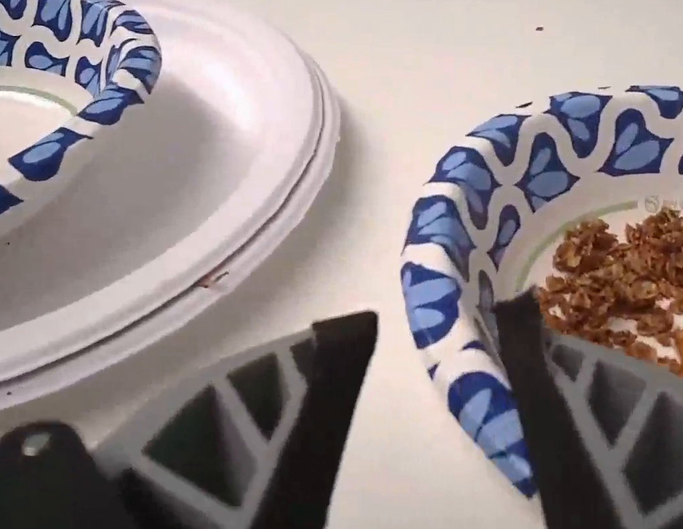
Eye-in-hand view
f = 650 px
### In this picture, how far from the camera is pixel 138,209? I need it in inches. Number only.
9.2

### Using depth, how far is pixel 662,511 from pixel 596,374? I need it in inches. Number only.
1.2

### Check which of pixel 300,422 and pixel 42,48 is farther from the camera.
pixel 42,48

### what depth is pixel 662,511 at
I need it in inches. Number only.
2.7

